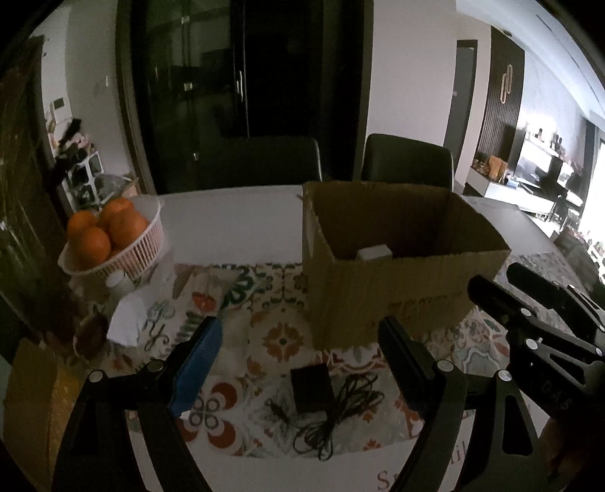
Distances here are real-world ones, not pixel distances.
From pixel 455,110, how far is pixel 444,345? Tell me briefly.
The 3D distance between pixel 455,110 and pixel 444,345 comes to 3267 millimeters.
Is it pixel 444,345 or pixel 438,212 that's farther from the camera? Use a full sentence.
Looking at pixel 444,345 and pixel 438,212, the one further back is pixel 438,212.
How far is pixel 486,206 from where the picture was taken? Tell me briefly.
From the lens, pixel 486,206 is about 582 millimeters away.
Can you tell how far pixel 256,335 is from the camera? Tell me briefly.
From the lens, pixel 256,335 is about 288 millimeters away.
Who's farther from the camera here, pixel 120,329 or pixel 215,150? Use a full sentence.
Of pixel 120,329 and pixel 215,150, the camera is farther from pixel 215,150.
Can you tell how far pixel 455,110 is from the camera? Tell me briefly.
The image puts pixel 455,110 at a depth of 2066 millimeters.
